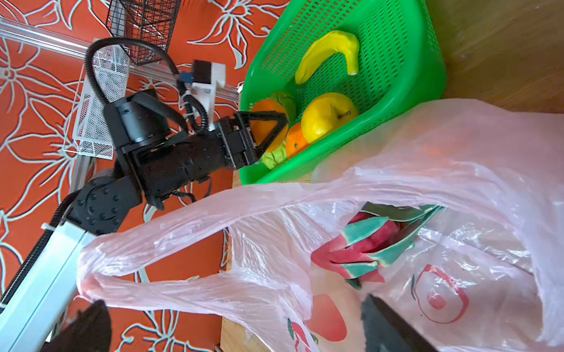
Please estimate how far the point at column 83, row 235 lies from the point at column 560, row 8. I need it in centimetres. No need to be exact. Don't use digits. Answer: Forty-nine centimetres.
Please estimate how far the point at column 93, row 272 lies from the point at column 436, row 196. I need it in centimetres. No need to be exact. Don't use digits. Answer: Twenty-two centimetres.
Please estimate how far the point at column 10, row 212 lies from the point at column 254, row 208. I need it in centimetres. No need to be exact. Don't use digits. Answer: Seventy-three centimetres.
In terms of distance to the camera, which is greater: the point at column 436, row 196 or the point at column 10, row 212? Answer: The point at column 10, row 212.
The point at column 560, row 8 vs the point at column 93, row 272: is the first one nearer the camera? Answer: No.
Checking: how far is the point at column 254, row 208 from my camera right now, in centimetres? No need to be exact. Don't use digits. Answer: Nineteen centimetres.
Give me the depth of the point at column 83, row 235. I need it in centimetres. No need to be exact. Don't use digits. Answer: Twenty-nine centimetres.
